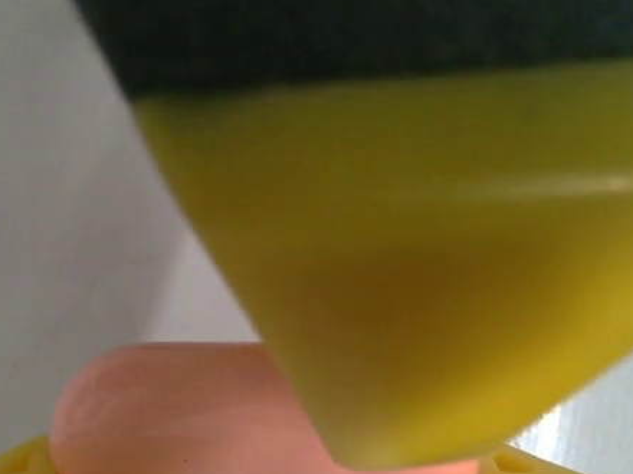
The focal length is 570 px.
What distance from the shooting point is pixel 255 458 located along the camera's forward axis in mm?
67

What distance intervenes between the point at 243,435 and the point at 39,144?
231 millimetres

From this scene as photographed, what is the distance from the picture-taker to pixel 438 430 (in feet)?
0.147

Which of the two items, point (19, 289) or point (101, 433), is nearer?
point (101, 433)

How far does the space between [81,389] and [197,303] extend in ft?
0.533

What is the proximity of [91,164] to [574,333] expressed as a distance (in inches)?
9.73

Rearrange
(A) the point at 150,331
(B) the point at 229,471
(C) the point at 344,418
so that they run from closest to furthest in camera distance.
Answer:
(C) the point at 344,418 → (B) the point at 229,471 → (A) the point at 150,331

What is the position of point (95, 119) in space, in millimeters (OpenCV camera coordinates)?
(-103, -55, 258)

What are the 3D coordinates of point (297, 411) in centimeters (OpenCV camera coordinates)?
(-0.2, 2.2, 6.9)

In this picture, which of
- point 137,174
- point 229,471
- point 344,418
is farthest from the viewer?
point 137,174

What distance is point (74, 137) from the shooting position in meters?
0.255

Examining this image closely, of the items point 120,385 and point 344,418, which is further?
point 120,385

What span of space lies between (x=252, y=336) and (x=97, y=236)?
0.267ft

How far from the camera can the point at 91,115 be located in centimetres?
25.9

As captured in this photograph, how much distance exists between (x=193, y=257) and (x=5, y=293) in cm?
8.3

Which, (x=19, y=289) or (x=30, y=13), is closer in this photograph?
(x=19, y=289)

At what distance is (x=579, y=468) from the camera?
0.716ft

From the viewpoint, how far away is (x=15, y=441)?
21.1 cm

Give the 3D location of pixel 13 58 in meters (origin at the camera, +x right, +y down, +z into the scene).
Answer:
(-0.148, -0.088, 0.267)

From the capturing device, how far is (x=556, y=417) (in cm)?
22.4

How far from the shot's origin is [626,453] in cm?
22.2

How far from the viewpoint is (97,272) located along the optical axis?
0.234 metres

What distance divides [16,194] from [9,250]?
2.7cm
